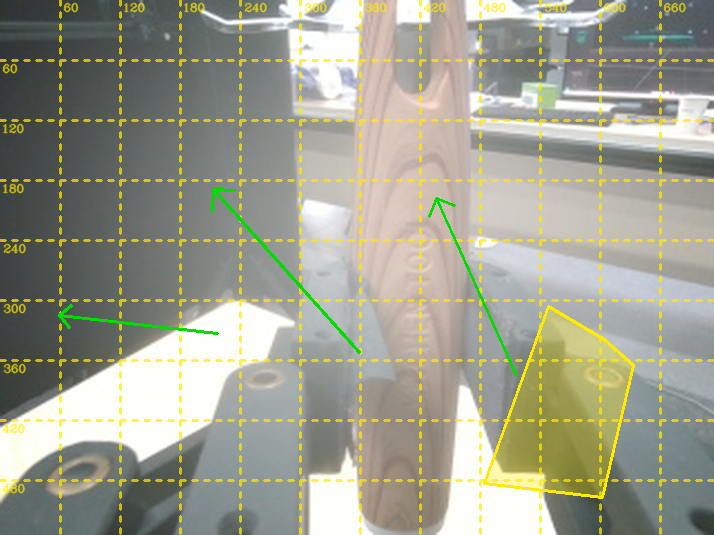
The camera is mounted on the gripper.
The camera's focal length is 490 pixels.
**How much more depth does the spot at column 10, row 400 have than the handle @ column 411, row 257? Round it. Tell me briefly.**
1.14 m farther.

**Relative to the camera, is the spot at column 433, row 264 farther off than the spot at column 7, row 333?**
no

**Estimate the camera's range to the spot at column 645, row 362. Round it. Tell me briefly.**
Approximately 1.55 m.

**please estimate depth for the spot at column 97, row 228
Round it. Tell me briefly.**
The depth is 1.28 m.

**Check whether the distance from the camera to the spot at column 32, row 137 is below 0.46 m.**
no

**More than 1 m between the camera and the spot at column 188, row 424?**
no

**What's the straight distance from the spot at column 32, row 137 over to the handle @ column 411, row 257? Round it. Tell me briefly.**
Just about 1.30 m.

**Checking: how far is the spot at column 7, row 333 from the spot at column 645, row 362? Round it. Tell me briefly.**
Approximately 1.84 m.

